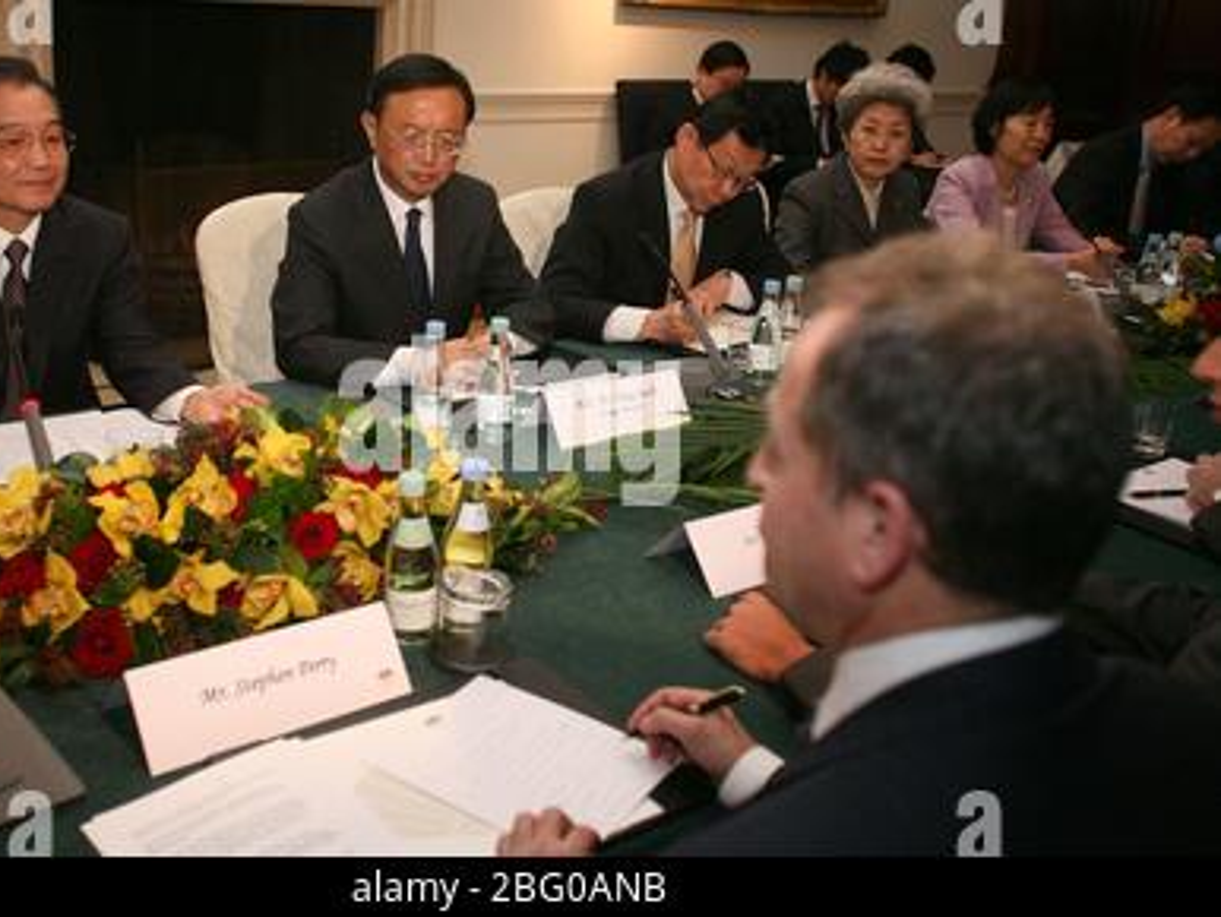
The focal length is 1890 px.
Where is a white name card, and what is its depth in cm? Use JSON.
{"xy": [264, 687], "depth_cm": 133.4}
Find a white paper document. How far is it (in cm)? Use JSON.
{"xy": [298, 804], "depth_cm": 126.3}
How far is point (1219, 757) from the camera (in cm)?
115.3
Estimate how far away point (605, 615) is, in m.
1.511
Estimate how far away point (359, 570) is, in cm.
146.7
